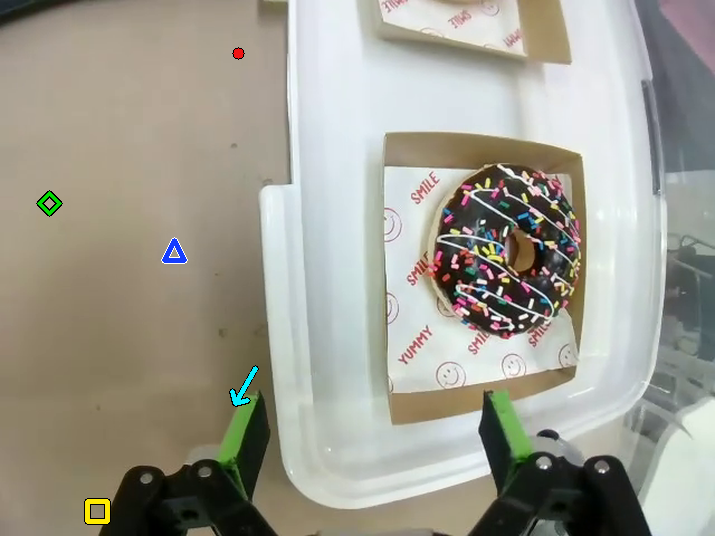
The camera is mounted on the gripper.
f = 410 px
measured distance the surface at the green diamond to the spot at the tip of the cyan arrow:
15 cm
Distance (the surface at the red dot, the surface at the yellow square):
29 cm
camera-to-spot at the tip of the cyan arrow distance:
20 cm
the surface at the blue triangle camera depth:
19 cm
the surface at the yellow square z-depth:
20 cm
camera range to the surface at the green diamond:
18 cm
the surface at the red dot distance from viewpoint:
18 cm
